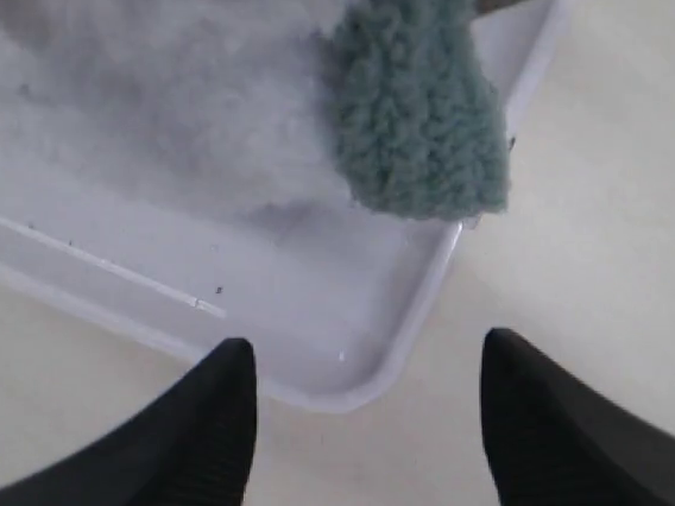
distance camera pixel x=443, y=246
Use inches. It's 8.9 in away.
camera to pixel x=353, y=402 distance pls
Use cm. That's 23.7 cm.
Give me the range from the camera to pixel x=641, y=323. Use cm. About 23.5 cm.
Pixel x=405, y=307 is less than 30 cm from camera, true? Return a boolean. True
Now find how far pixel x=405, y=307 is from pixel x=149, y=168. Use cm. Estimated: 11.1 cm.
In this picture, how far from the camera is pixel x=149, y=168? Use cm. It's about 21.8 cm away.
